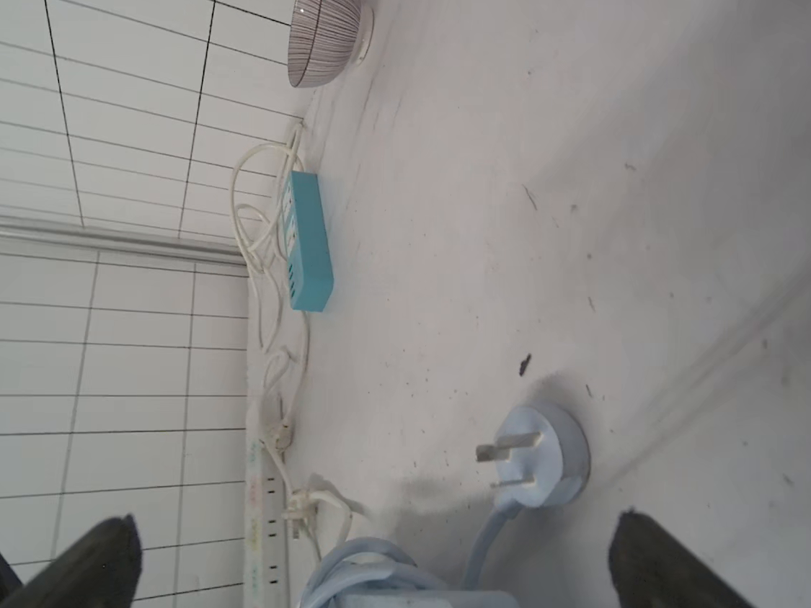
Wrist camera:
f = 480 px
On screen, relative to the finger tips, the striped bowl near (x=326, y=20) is higher.
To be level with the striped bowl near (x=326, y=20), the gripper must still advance 378 millimetres.
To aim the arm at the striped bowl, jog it 41 millimetres to the left and 79 millimetres up.
